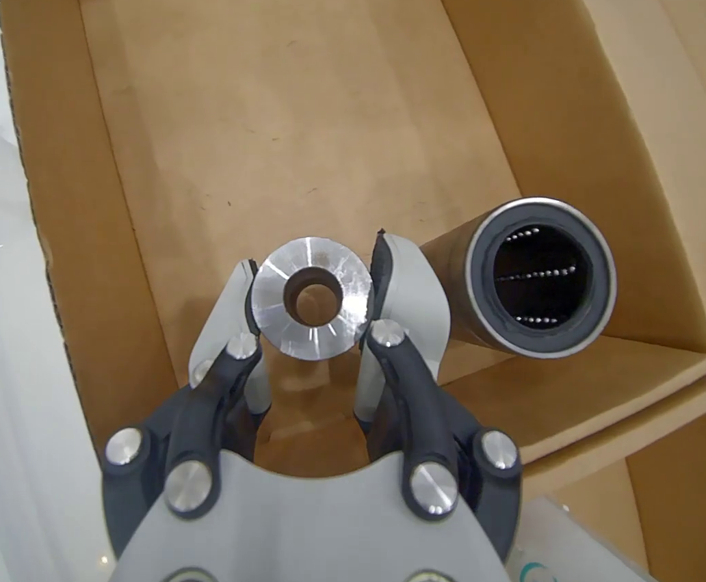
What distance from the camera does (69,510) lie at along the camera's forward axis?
0.154m

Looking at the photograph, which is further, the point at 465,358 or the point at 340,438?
the point at 465,358

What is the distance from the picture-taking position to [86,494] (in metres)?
0.155

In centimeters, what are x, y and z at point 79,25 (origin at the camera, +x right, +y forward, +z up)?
(-15.0, 14.6, 14.5)

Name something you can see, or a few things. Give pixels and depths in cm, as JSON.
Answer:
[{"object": "short silver metal bushing", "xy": [338, 325], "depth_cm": 10.3}, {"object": "dark cylindrical bearing", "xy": [460, 255], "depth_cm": 10.9}]

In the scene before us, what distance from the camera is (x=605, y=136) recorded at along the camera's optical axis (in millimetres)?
130

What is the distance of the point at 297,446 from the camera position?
152 mm

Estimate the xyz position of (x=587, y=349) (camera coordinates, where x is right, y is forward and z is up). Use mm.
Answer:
(108, 159, -27)

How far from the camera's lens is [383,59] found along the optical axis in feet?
0.565

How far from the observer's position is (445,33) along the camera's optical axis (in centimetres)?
17.7

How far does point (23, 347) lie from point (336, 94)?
0.212m

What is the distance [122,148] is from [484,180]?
19.4 cm

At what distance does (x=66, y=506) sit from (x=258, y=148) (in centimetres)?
20.8

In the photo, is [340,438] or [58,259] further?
[340,438]

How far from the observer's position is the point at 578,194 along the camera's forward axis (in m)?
0.151

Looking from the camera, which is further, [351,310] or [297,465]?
[297,465]

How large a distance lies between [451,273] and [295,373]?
0.094 meters

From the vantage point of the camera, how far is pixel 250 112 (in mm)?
163
